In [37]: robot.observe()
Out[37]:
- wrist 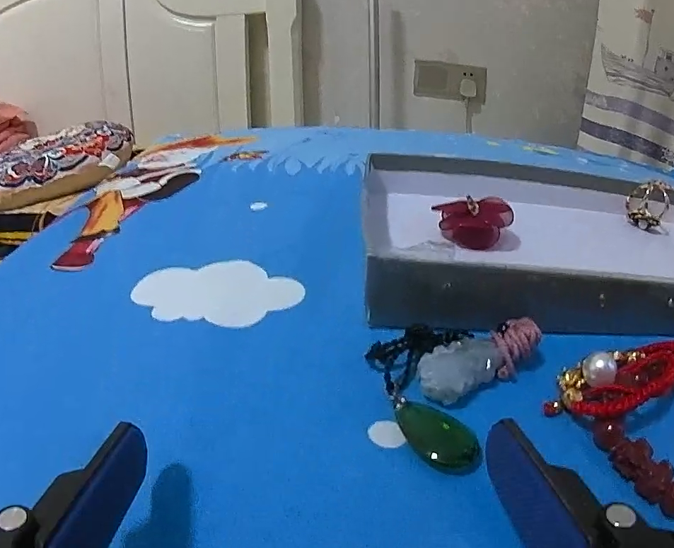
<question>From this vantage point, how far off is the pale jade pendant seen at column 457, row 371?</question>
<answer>In this image, the depth of the pale jade pendant seen at column 457, row 371 is roughly 142 mm.</answer>
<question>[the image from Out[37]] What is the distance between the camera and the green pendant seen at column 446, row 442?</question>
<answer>The green pendant seen at column 446, row 442 is at a depth of 121 mm.</answer>
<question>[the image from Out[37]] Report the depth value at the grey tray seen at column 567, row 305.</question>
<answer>The camera sees the grey tray seen at column 567, row 305 at a depth of 169 mm.</answer>
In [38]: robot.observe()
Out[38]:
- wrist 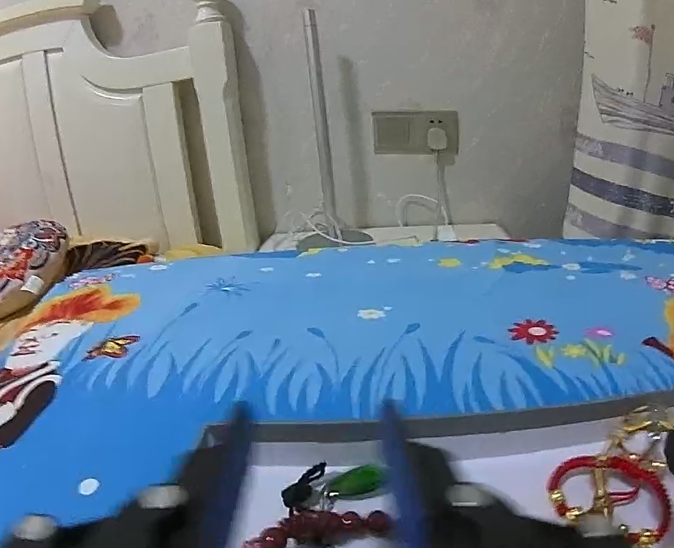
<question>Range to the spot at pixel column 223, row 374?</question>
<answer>The estimated depth of the spot at pixel column 223, row 374 from the camera is 286 mm.</answer>
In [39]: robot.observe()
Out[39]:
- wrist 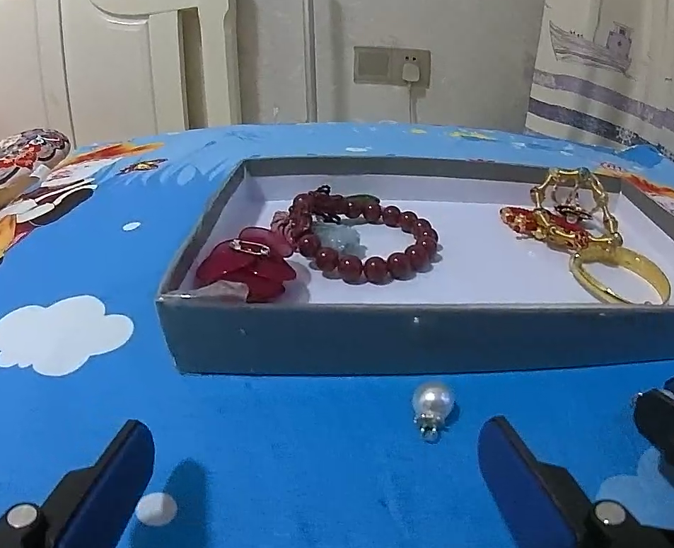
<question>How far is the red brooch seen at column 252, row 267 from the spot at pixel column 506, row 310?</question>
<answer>As the crow flies, the red brooch seen at column 252, row 267 to the spot at pixel column 506, row 310 is 100 mm.</answer>
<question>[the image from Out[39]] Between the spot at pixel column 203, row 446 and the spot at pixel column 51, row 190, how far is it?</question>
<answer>Between the spot at pixel column 51, row 190 and the spot at pixel column 203, row 446, the distance is 340 mm.</answer>
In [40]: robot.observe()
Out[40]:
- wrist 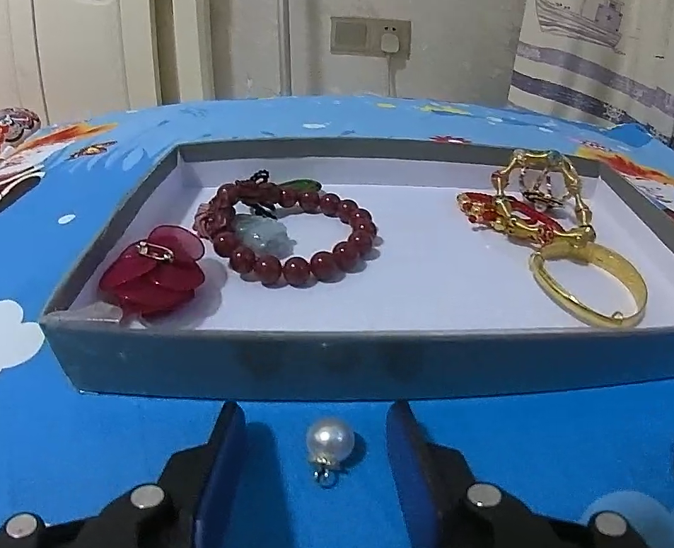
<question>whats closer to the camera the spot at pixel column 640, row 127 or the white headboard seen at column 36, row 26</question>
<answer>The nearer to the camera, of the spot at pixel column 640, row 127 and the white headboard seen at column 36, row 26, is the spot at pixel column 640, row 127.</answer>
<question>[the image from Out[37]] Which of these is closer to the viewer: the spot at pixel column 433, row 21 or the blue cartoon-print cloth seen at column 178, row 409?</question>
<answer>The spot at pixel column 433, row 21 and the blue cartoon-print cloth seen at column 178, row 409 differ in depth, and the closer of them is the blue cartoon-print cloth seen at column 178, row 409.</answer>
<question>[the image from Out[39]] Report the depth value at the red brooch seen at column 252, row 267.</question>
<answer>The red brooch seen at column 252, row 267 sits 177 mm from the camera.</answer>
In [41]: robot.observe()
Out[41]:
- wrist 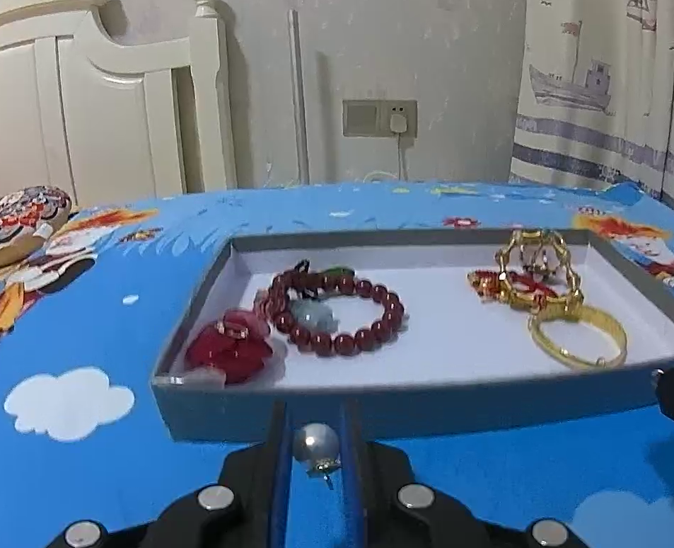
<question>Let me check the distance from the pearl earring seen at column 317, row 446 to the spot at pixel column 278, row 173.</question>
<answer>Taking depth into account, the pearl earring seen at column 317, row 446 and the spot at pixel column 278, row 173 are 984 mm apart.</answer>
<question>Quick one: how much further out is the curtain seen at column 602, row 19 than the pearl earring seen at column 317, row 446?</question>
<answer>The front-to-back separation from the pearl earring seen at column 317, row 446 back to the curtain seen at column 602, row 19 is 483 mm.</answer>
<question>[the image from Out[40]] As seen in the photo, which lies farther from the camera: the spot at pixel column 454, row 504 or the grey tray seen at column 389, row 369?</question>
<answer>Of the spot at pixel column 454, row 504 and the grey tray seen at column 389, row 369, the more remote from the camera is the grey tray seen at column 389, row 369.</answer>
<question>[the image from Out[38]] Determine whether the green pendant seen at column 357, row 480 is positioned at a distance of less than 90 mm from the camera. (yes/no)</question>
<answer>no</answer>
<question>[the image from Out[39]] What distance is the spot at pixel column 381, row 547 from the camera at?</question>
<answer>The camera is separated from the spot at pixel column 381, row 547 by 98 mm.</answer>
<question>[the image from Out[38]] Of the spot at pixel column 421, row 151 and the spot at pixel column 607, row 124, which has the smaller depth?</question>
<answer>Checking the spot at pixel column 421, row 151 against the spot at pixel column 607, row 124, the one with less depth is the spot at pixel column 607, row 124.</answer>
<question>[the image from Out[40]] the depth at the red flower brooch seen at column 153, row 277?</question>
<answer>As far as I can tell, the red flower brooch seen at column 153, row 277 is 154 mm from the camera.</answer>
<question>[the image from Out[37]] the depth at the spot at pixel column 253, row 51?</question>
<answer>Relative to the camera, the spot at pixel column 253, row 51 sits at a depth of 915 mm.</answer>
